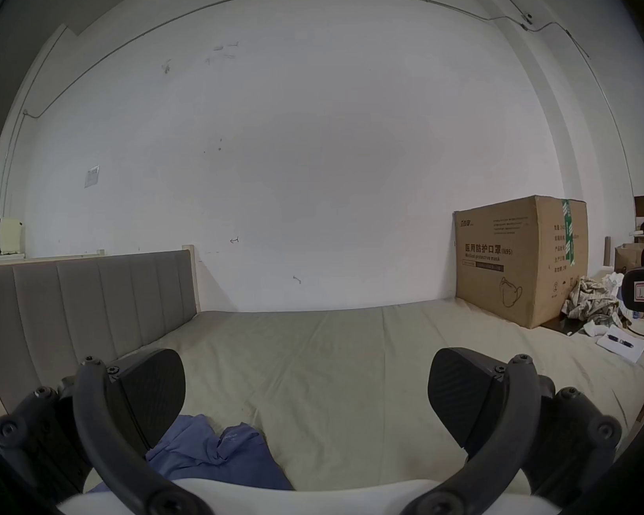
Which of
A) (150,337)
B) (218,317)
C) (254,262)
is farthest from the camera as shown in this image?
(254,262)

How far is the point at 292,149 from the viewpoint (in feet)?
3.662

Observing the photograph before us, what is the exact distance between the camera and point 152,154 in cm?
108.9

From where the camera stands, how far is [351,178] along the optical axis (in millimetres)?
1136

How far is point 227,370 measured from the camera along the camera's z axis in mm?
565

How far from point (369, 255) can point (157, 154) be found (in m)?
1.481

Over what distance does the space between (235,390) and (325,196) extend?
0.967 meters

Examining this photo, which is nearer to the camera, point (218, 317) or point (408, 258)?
point (218, 317)

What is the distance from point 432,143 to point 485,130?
51.4cm

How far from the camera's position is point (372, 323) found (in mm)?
919

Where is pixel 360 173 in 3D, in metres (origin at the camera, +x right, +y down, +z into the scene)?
(0.212, -0.450, 1.134)

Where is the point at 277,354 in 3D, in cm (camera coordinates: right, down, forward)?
(-14.0, 32.0, 68.3)

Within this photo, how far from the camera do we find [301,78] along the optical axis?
1.080 m

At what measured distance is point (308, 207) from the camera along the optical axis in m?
1.143

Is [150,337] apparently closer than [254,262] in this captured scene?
Yes

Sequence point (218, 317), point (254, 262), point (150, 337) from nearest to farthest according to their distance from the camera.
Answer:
point (150, 337), point (218, 317), point (254, 262)

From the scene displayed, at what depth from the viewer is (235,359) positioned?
631 mm

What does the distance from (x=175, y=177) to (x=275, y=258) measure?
32.07 inches

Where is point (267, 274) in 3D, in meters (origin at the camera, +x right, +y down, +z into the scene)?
(-0.288, 0.090, 1.164)

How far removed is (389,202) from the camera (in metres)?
1.149

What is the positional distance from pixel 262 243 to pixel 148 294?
2.045 ft

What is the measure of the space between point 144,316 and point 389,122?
1565mm

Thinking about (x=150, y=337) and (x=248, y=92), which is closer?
(x=150, y=337)
